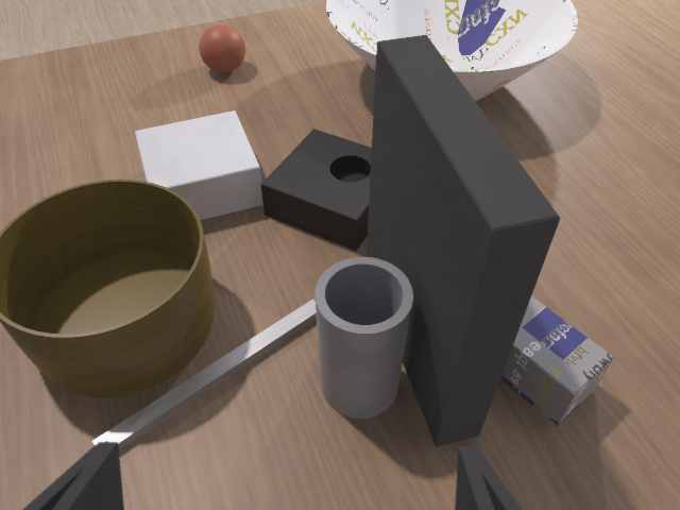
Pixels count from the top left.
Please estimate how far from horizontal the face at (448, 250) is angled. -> 90°
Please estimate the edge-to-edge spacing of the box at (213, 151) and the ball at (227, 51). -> 103mm
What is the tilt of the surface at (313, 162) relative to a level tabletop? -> 0°
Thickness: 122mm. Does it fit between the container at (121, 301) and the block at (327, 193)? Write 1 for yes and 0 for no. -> 0
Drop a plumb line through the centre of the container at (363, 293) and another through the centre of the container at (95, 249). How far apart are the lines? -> 153mm
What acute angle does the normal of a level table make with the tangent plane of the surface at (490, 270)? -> 0°
